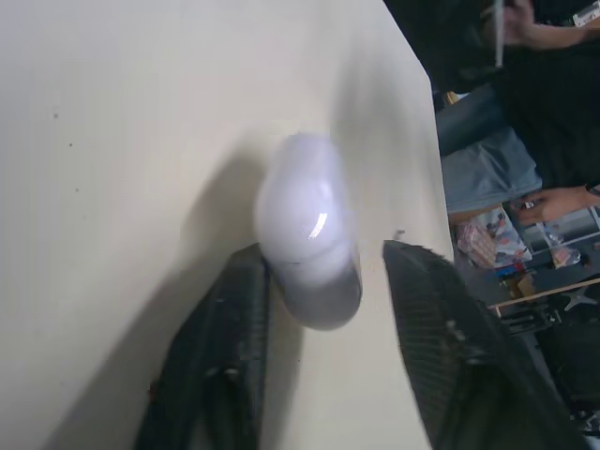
Question: How long is it, the case seen at x=307, y=230?
Answer: About 4.7 cm.

Question: The case seen at x=307, y=230: how wide?
Answer: About 2.1 cm.

